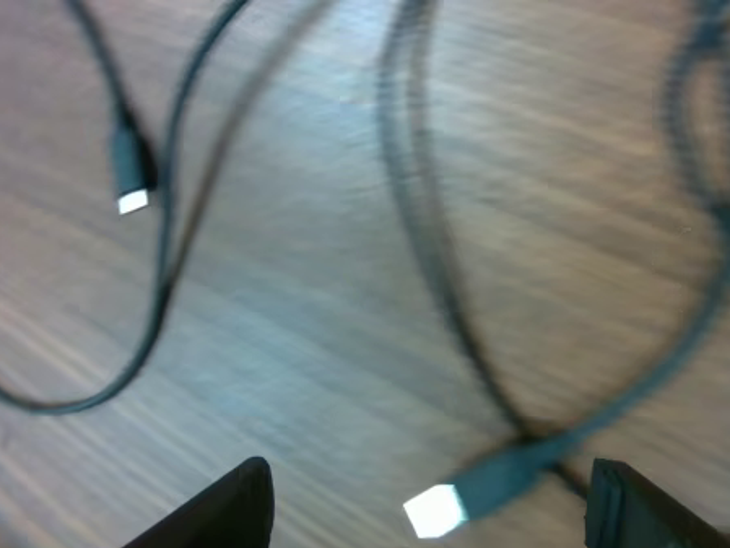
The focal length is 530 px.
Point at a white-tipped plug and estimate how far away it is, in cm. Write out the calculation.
Position in the image: (434, 509)
Edges: (426, 492), (446, 532)
Apparent size = sqrt((446 - 426)**2 + (532 - 492)**2) = 45 px
True size ~ 1.5 cm
Depth = focal length * true size / apparent size = 530 * 1.5 / 45 = 17.7 cm
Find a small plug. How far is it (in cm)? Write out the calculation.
Position in the image: (130, 153)
Edges: (111, 164), (152, 157)
Apparent size = sqrt((152 - 111)**2 + (164 - 157)**2) = 42 px
True size ~ 1.4 cm
Depth = focal length * true size / apparent size = 530 * 1.4 / 42 = 17.7 cm
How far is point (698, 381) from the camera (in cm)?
13.7
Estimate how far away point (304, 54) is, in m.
0.17
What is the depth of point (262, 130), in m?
0.18
